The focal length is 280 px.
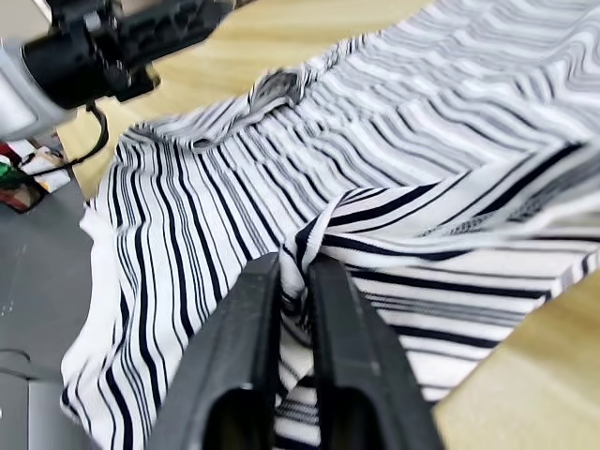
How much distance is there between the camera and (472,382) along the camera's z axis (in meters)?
0.086

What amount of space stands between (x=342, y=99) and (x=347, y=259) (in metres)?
0.174

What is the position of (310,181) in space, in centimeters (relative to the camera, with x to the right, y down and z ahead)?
(0.7, -3.5, 16.9)

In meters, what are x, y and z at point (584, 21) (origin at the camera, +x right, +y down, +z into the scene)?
(0.198, -0.152, 0.187)

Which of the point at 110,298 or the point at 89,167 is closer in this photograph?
the point at 110,298

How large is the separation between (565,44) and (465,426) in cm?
24.2

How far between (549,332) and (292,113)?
0.217 meters

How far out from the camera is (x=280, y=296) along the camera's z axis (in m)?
0.086

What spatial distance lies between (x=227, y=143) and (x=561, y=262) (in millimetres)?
215

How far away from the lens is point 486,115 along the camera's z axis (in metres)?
0.158

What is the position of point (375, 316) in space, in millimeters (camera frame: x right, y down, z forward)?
(18, 18, 67)

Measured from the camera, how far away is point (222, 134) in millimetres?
237

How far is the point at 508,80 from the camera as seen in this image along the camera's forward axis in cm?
16.5

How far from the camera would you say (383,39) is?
28.1 cm

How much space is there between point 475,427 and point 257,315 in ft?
0.229

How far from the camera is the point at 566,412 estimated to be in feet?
0.242

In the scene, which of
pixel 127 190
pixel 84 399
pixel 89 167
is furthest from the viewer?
pixel 89 167

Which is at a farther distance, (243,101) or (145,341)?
(243,101)

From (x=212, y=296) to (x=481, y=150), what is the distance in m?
0.153

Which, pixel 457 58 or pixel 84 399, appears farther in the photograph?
pixel 457 58

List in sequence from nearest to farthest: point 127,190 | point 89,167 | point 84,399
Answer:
point 84,399 < point 127,190 < point 89,167

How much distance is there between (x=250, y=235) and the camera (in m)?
0.152

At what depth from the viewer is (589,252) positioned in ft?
0.312
